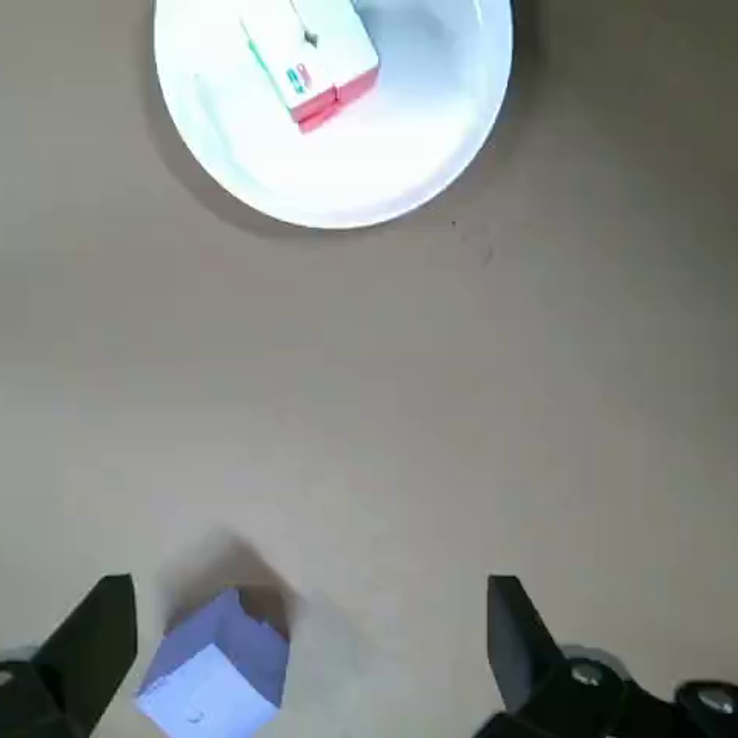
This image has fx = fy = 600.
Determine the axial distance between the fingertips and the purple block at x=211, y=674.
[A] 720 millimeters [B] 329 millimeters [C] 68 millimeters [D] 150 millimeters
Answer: [D]
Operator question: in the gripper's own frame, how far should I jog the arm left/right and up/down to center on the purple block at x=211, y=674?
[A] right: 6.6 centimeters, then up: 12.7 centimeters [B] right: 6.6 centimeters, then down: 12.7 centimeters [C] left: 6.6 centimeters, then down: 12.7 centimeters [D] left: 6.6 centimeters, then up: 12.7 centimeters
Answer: [C]
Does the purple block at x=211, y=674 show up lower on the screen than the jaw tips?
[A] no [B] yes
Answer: [B]
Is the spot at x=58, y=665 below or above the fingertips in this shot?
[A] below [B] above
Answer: [A]
